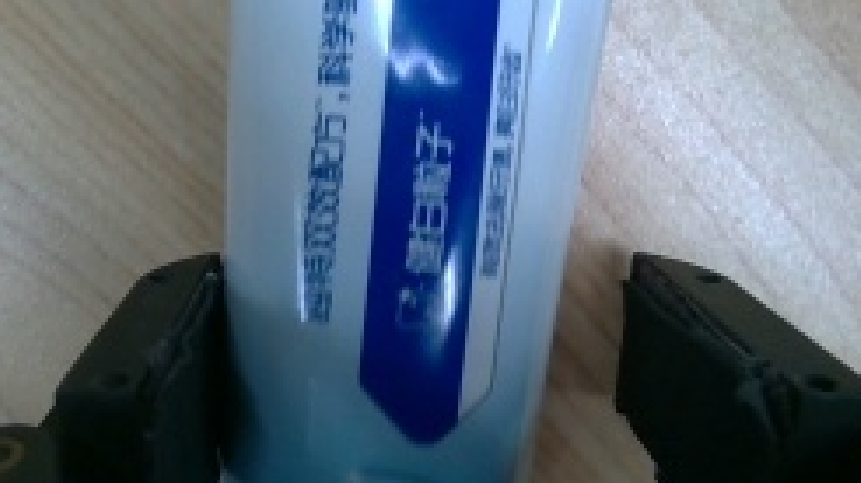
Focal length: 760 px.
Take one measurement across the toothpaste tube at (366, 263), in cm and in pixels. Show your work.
Real span: about 3.3 cm
Endpoints: (228, 261), (560, 268)
Span in pixels = sqrt((560 - 228)^2 + (268 - 261)^2) = 332 px
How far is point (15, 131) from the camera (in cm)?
11.2
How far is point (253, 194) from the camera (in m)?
0.074
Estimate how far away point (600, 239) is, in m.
0.108
